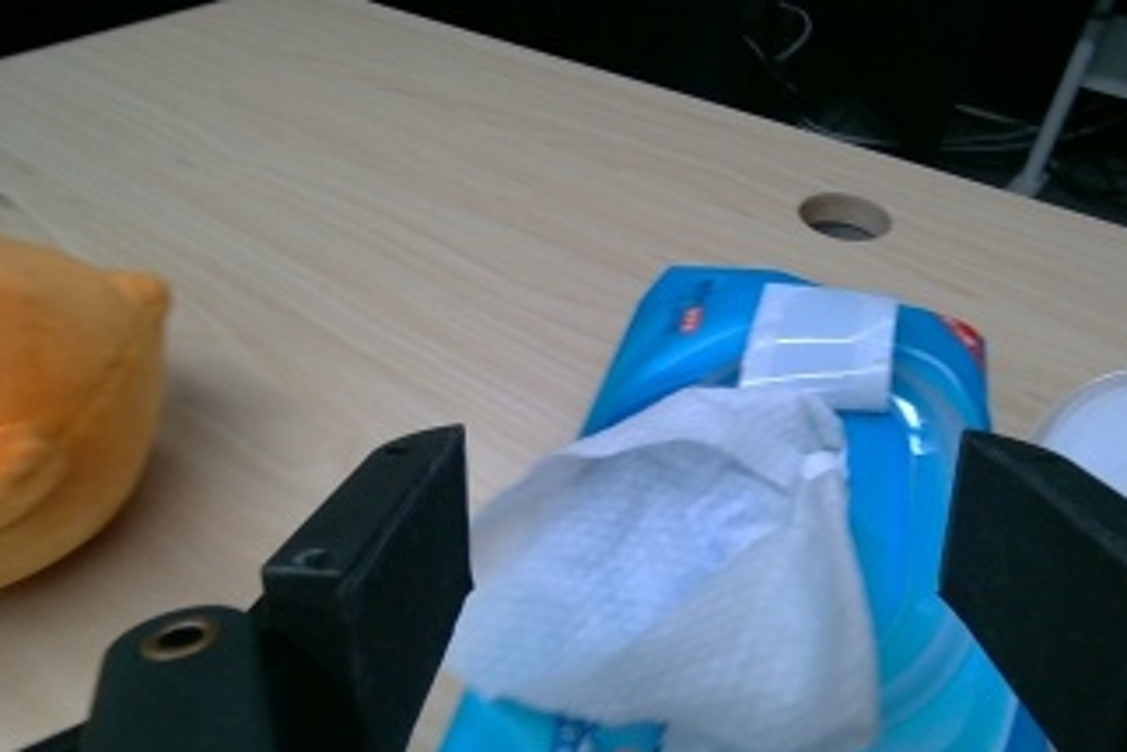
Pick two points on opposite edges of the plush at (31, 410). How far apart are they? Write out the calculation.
Real span ≈ 9.4 cm
Edges: (31, 243), (31, 571)
Span in the image = 571 − 243 = 328 px
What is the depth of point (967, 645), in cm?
15.1
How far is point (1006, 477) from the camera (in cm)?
8.5
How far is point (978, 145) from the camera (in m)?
1.881
